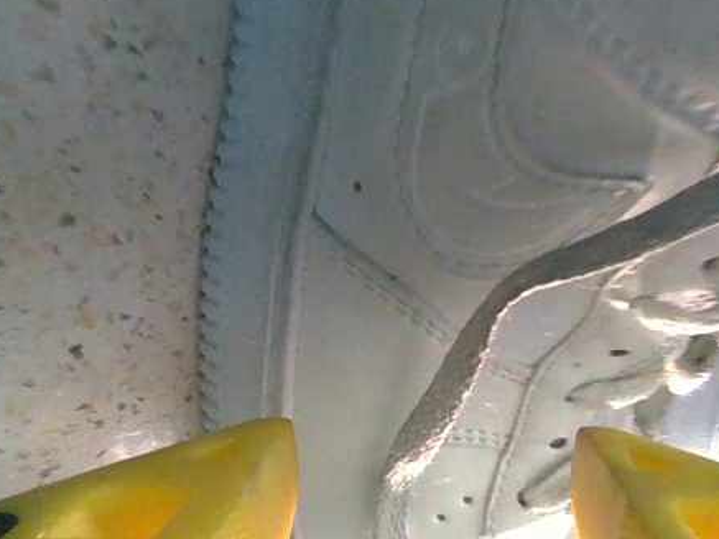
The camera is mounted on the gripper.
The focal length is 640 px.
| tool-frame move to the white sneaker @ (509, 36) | right by 1 cm, up by 6 cm and forward by 2 cm |
